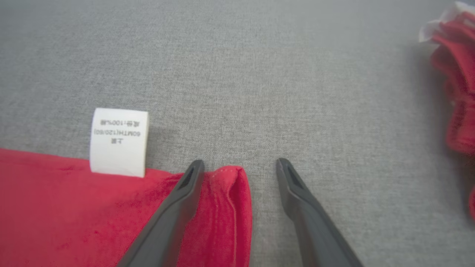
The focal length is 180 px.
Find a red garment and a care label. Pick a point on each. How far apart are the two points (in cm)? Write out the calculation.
Red garment: at (76, 212), depth ~ 8.5 cm
Care label: at (119, 130), depth ~ 8.6 cm
Gap in the image plane ~ 4.5 cm
Depth gap = 8.6 - 8.5 = 0.1 cm
Straight-line distance = sqrt(gap in the image plane**2 + depth gap**2) = sqrt(4.5**2 + 0.1**2) = 4.5 cm
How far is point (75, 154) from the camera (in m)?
0.102
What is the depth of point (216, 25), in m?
0.160
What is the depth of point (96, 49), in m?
0.148
